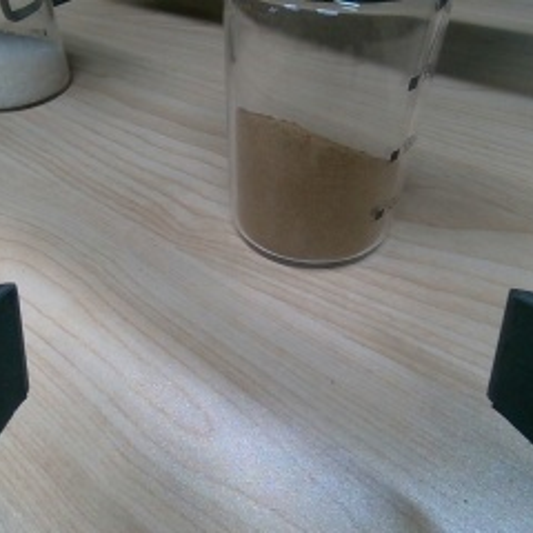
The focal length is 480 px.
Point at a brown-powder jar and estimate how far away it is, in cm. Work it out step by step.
Position in the image: (325, 134)
Endpoints: (229, 133), (414, 133)
Span in the image = 414 − 229 = 185 px
Real span ≈ 4.6 cm
Depth = focal length × real span ÷ span in the image = 480 × 4.6 ÷ 185 = 11.9 cm
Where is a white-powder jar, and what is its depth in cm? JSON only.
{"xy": [3, 52], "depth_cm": 19.7}
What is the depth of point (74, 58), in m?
0.245
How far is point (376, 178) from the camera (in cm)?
12.2
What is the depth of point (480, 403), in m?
0.106
